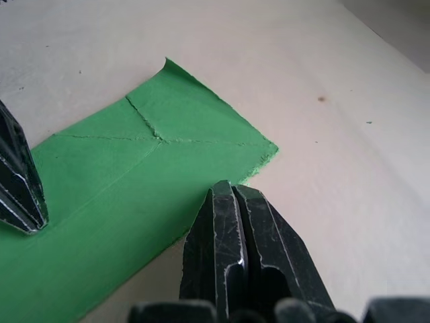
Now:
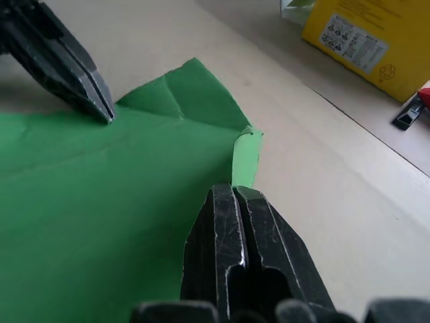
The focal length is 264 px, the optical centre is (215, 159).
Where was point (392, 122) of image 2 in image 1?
out of view
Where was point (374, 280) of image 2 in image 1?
out of view
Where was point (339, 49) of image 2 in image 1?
out of view
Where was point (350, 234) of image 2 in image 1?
out of view
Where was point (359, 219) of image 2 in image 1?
out of view
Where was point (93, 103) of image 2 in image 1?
moved
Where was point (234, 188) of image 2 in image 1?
on the gripper
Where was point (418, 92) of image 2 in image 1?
out of view
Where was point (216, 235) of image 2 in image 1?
on the gripper
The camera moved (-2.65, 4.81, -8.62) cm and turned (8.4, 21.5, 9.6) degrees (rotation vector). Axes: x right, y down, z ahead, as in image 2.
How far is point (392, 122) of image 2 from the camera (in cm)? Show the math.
Same point in image 1: out of view, so can't triangulate
Depth by eye ≈ 23.3 cm
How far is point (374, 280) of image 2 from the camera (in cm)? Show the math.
Same point in image 1: out of view, so can't triangulate
Depth by eye ≈ 13.4 cm
